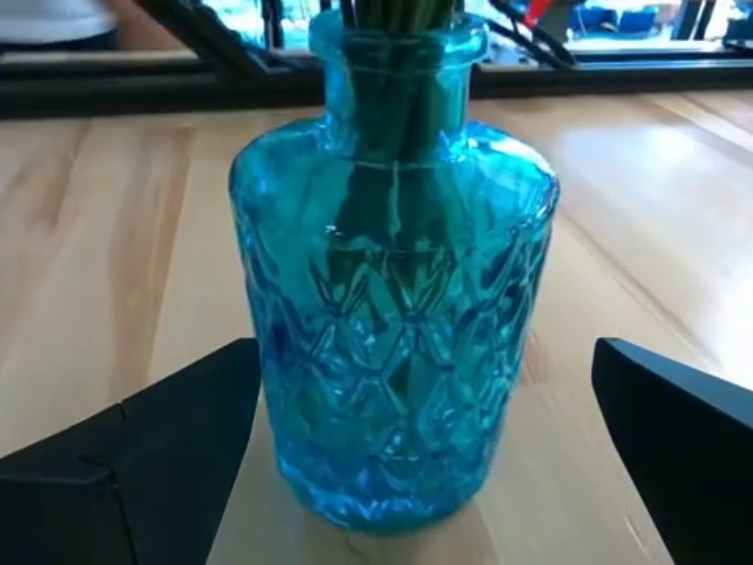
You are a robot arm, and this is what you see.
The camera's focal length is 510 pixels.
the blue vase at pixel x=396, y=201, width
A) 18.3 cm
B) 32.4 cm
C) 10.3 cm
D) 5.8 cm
D
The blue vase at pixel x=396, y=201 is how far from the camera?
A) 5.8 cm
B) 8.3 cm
B
